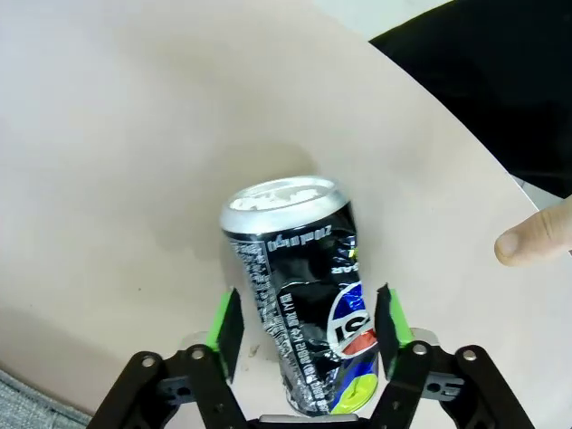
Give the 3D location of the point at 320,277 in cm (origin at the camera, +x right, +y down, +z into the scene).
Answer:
(1.2, 2.2, 11.5)

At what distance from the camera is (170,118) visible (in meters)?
0.137

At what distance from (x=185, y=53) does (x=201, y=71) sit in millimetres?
11

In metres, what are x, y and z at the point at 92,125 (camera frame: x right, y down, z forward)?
(-0.090, -0.042, 0.130)

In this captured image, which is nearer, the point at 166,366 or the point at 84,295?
the point at 166,366

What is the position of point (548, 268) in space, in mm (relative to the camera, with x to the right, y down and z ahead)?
(226, 45, 215)

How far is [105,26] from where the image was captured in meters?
0.118

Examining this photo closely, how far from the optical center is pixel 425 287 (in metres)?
0.189

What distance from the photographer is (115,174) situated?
5.46 inches

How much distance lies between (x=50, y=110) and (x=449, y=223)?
0.225 m

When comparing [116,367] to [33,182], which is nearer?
[33,182]

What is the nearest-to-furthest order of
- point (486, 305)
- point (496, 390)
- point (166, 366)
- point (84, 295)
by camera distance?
point (496, 390), point (166, 366), point (84, 295), point (486, 305)

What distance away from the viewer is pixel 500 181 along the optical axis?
0.179 meters

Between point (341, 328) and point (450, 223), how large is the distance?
0.102m

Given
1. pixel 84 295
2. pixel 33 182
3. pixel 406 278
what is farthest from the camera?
pixel 406 278

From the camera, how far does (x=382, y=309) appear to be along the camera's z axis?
0.133m

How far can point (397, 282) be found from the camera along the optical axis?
0.602 ft

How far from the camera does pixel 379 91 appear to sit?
0.151 metres

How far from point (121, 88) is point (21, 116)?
0.059 m

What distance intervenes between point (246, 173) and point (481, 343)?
227mm

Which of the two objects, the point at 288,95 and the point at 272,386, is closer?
the point at 288,95

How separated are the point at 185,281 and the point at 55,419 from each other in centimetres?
14.9

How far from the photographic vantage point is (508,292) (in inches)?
8.23
